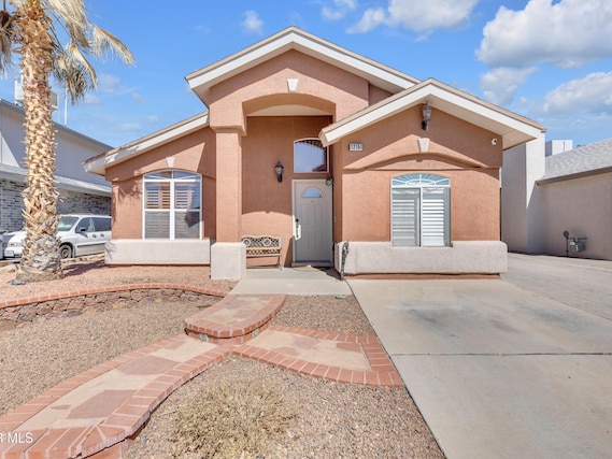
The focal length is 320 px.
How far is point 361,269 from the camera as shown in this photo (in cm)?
775

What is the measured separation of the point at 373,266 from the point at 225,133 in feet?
16.1

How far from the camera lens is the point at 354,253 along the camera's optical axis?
25.4 feet

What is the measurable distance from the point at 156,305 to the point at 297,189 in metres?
5.29

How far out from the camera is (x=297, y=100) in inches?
338

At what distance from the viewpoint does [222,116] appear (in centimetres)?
802

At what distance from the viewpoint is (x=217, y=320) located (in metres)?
4.36

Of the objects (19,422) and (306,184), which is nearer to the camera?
(19,422)

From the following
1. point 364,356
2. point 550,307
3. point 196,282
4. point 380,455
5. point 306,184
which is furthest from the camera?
point 306,184

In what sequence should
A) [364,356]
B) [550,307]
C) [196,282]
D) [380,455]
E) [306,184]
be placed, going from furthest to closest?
[306,184] > [196,282] > [550,307] > [364,356] > [380,455]

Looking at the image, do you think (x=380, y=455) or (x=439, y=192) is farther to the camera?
(x=439, y=192)

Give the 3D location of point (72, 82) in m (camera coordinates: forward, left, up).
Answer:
(9.53, 6.94, 4.38)

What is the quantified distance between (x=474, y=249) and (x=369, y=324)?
4367 millimetres

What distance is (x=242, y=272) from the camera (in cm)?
792

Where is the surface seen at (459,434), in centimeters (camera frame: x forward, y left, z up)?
(243, -115, -153)

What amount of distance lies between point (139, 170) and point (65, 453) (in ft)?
28.7

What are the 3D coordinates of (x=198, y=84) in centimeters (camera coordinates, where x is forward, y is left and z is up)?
(783, 262, 353)

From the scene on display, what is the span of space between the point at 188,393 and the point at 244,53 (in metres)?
7.53

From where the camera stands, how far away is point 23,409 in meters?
2.62

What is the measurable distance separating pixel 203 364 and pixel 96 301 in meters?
4.00

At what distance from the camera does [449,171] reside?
797 cm

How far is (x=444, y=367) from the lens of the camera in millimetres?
3470

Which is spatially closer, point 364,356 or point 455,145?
point 364,356
